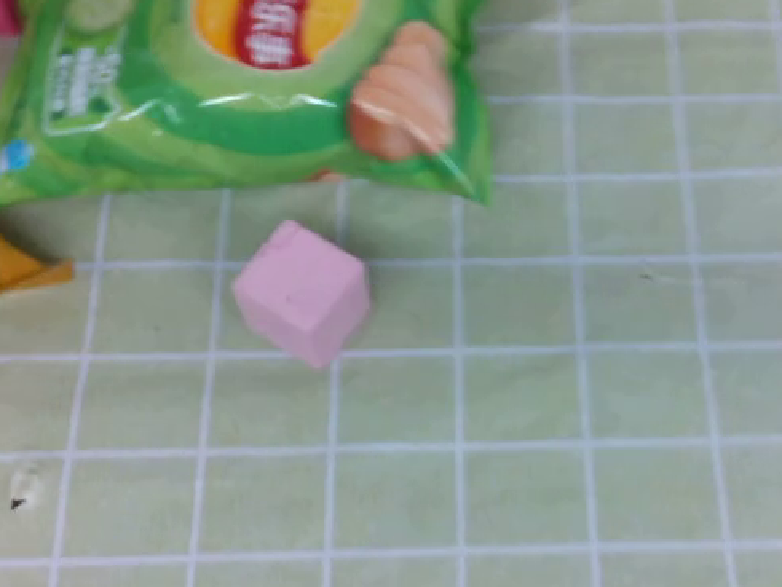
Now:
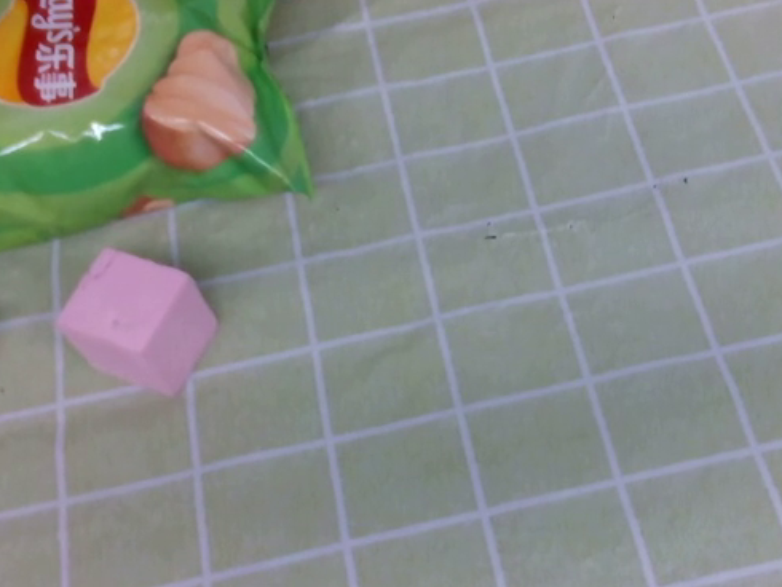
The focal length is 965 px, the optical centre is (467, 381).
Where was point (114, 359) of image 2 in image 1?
[276, 327]
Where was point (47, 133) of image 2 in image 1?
[253, 94]
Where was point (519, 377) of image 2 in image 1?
[650, 423]
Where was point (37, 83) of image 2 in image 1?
[251, 41]
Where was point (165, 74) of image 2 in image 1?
[379, 60]
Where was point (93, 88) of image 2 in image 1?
[306, 59]
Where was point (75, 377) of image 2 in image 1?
[230, 332]
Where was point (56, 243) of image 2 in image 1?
[227, 192]
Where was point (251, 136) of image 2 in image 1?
[447, 139]
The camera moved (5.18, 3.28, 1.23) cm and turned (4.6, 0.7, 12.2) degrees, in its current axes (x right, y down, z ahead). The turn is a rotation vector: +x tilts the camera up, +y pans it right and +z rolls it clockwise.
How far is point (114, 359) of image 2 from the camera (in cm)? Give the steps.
Same point in image 1: (276, 327)
Lens distortion: small
Corrected for the turn = (276, 327) rotated by (-4.6, -0.7, -12.2) degrees = (265, 447)
Disparity in x = 265 − 114 = 151 px
Pixels from centre = 265 − 467 = -202 px
Depth = (focal length × move right − pixels from centre × move ahead) / disparity = (965 × 5.18 − (-202) × 1.23) / 151 = (4998.7 − (-248.46)) / 151 = 5247.16 / 151 = 34.7 cm
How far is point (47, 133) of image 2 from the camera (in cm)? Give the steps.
Same point in image 1: (253, 94)
Lens distortion: small
Corrected for the turn = (253, 94) rotated by (-4.6, -0.7, -12.2) degrees = (198, 227)
Disparity in x = 198 − 47 = 151 px
Pixels from centre = 198 − 467 = -269 px
Depth = (focal length × move right − pixels from centre × move ahead) / disparity = (965 × 5.18 − (-269) × 1.23) / 151 = (4998.7 − (-330.87)) / 151 = 5329.57 / 151 = 35.3 cm
